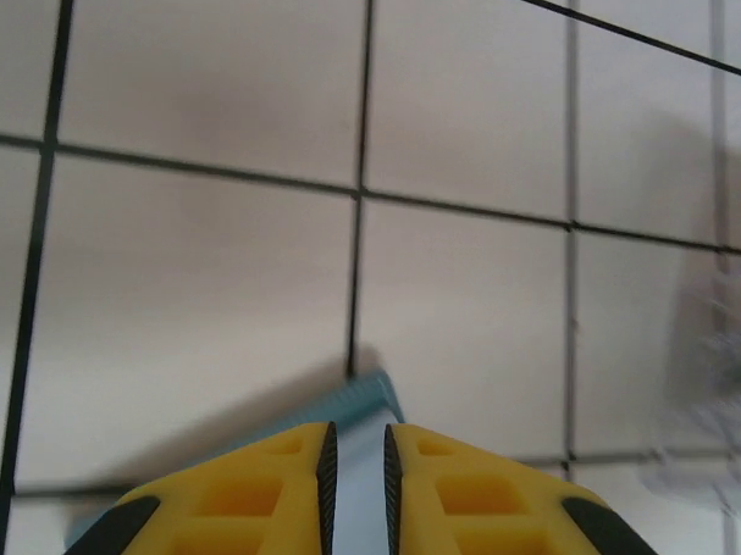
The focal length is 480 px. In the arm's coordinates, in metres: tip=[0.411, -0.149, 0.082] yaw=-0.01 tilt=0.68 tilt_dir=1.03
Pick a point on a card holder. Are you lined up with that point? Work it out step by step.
Card holder: at (359, 404)
Spot straight below the gripper: (277, 396)
Gap right in the picture ≈ 0.027 m
Gap up in the picture ≈ -0.004 m
Picture right, in the arm's axes = (cos(yaw), sin(yaw)) = (cos(-0.01), sin(-0.01)) = (1.000, -0.010)
Picture up, in the arm's axes = (-sin(yaw), cos(yaw)) = (0.010, 1.000)
Move = gap right × picture right + gap up × picture up = 0.027 × (1.000, -0.010) + (-0.004) × (0.010, 1.000) = (0.027, -0.004) m
Target = tip + move = (0.411, -0.149) + (0.027, -0.004) = (0.438, -0.153) m
Distance to move = √(0.027² + (-0.004)²) = 0.027 m
Lined up (within 0.02 m)? 0.027 ≥ 0.02, so no
